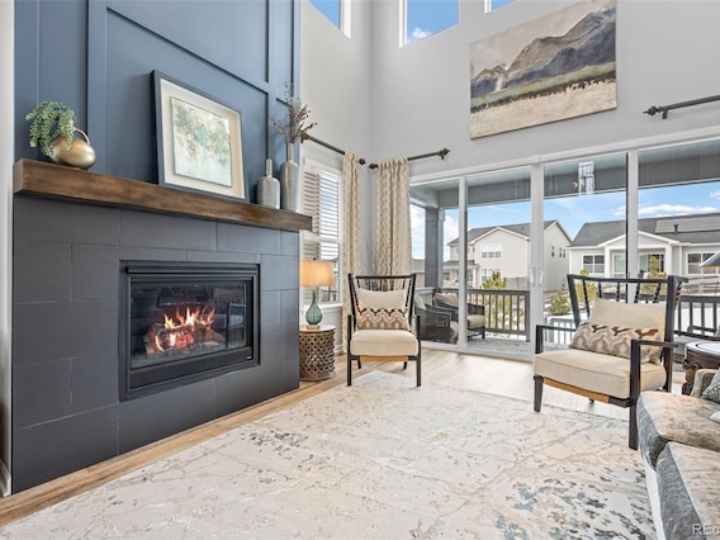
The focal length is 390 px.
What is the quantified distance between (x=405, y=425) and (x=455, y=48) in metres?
4.47

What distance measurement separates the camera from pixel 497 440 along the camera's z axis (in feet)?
7.71

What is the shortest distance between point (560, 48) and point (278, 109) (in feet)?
10.2

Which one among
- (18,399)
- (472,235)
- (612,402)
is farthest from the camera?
(472,235)

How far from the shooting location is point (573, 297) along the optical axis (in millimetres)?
3188

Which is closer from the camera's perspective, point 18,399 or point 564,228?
point 18,399

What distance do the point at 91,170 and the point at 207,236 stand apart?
74 centimetres

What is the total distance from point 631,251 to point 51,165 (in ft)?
15.0

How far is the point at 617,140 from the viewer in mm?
3830

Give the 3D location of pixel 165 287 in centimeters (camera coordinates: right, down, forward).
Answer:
(-124, 11, 254)

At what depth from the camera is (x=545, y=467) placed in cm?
203

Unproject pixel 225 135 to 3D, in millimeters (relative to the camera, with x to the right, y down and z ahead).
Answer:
(-988, -991, 2912)

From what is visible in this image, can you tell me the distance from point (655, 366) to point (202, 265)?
2.99 metres

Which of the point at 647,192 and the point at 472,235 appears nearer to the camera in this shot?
the point at 647,192

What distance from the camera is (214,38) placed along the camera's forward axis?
2.86 meters

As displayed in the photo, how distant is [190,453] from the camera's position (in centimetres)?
220

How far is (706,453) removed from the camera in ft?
4.30

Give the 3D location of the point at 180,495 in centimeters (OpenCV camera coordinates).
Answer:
(-81, 101, 180)

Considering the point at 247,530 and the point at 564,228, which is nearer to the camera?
the point at 247,530

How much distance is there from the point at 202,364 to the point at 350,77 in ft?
13.2

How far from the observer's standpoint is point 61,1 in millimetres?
2062

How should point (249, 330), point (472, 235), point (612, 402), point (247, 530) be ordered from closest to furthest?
1. point (247, 530)
2. point (612, 402)
3. point (249, 330)
4. point (472, 235)

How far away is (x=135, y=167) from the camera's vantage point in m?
2.43
